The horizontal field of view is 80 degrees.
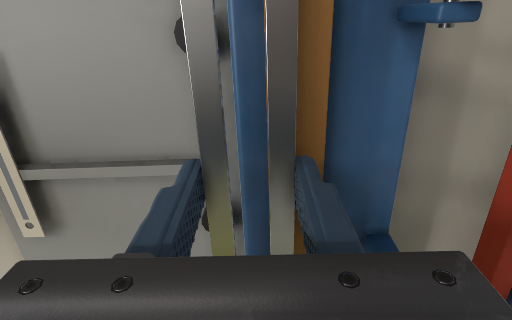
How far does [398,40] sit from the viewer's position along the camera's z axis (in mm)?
172

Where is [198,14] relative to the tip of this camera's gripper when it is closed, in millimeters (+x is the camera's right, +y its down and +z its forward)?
(-19, -65, -43)

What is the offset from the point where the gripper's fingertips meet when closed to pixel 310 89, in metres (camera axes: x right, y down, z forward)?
(0.033, -0.046, 0.003)

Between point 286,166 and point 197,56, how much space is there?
0.211ft

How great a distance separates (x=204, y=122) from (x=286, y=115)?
3.7 centimetres

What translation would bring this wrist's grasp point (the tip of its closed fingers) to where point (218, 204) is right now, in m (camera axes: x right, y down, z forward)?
(-0.016, 0.016, -0.004)

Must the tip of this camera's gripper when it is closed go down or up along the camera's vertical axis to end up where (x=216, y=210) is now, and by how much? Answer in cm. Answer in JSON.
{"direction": "down", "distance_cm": 1.9}

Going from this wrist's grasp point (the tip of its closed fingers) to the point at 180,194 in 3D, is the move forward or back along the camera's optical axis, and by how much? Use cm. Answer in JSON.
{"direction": "back", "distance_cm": 3.7}

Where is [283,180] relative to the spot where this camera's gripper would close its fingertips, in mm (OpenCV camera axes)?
(17, 3, -11)

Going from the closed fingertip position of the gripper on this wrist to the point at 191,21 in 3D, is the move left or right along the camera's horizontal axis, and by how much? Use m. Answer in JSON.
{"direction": "left", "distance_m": 0.022}

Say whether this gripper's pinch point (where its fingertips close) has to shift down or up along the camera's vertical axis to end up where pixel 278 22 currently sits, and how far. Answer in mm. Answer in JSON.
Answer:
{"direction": "up", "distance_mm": 62}

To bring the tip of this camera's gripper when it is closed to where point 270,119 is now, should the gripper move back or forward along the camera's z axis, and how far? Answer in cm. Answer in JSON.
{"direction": "back", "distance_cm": 2.4}

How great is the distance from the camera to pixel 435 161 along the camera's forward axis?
27.0 centimetres

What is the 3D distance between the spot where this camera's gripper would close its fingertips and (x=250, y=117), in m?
0.044

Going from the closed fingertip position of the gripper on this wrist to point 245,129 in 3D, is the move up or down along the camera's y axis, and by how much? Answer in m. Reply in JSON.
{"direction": "up", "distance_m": 0.027}

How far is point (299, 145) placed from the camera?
18.1 centimetres

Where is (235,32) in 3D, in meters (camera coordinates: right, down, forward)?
(-0.011, -0.071, 0.171)

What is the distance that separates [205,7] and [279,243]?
0.398 ft

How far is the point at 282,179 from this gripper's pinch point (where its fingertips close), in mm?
20

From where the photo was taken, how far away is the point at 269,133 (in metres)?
0.142
